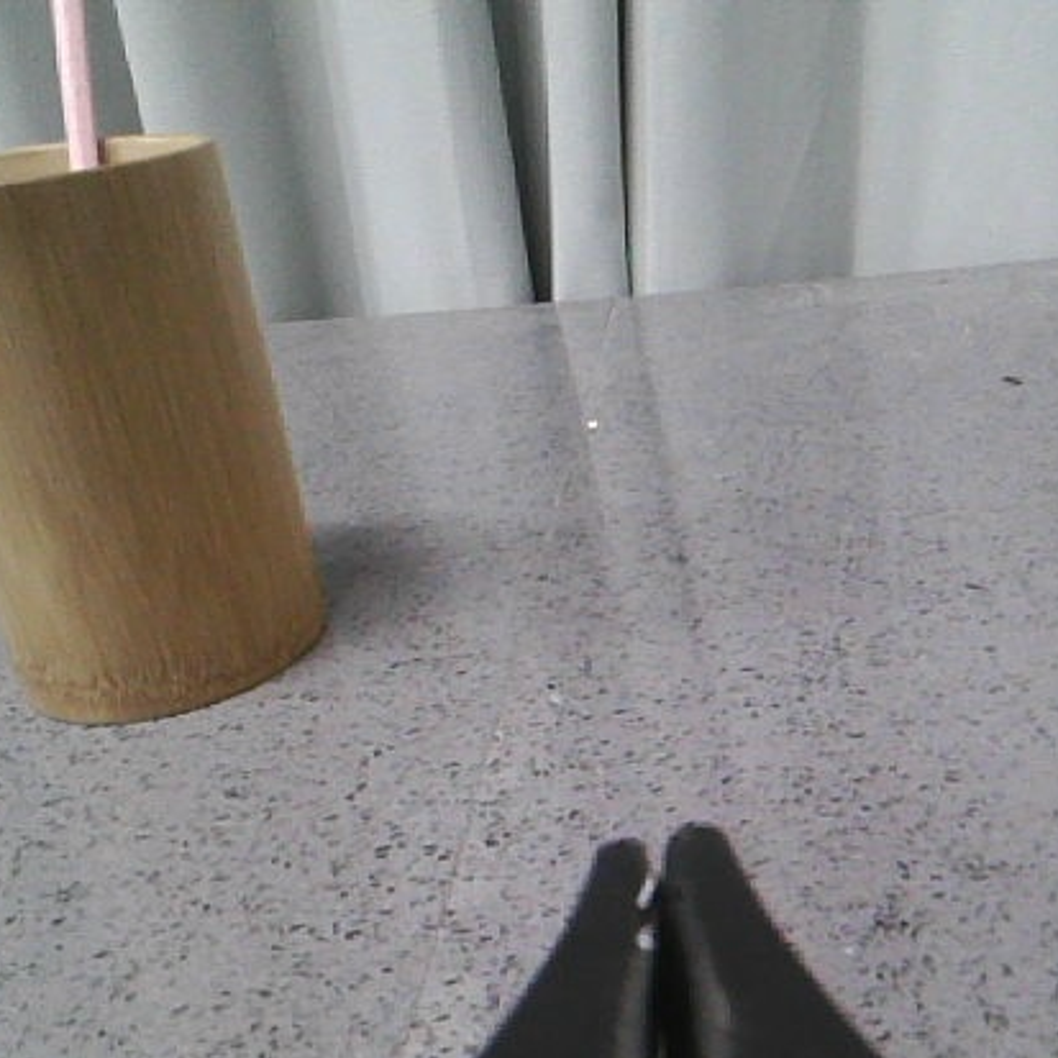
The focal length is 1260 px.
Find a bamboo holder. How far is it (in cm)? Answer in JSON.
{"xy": [85, 423], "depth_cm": 27.7}
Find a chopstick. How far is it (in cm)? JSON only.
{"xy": [75, 75], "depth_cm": 30.6}
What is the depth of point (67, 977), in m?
0.232
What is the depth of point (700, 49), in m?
0.609
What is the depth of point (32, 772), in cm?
29.5
